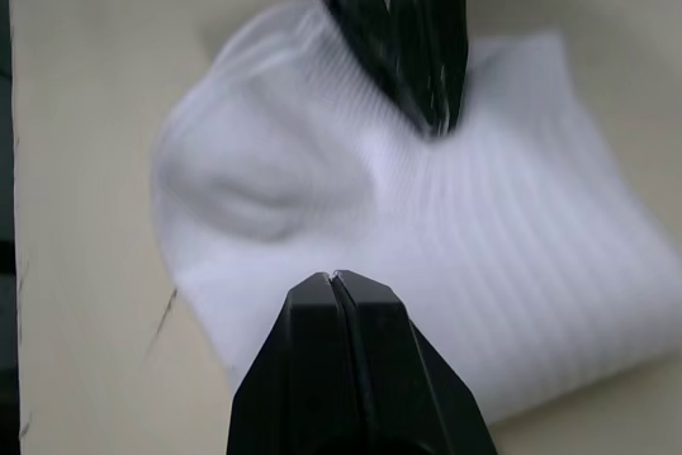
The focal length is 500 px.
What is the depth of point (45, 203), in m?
0.149
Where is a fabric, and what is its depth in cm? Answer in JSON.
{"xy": [505, 228], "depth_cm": 10.0}
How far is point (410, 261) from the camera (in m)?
0.105
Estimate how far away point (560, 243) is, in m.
0.095
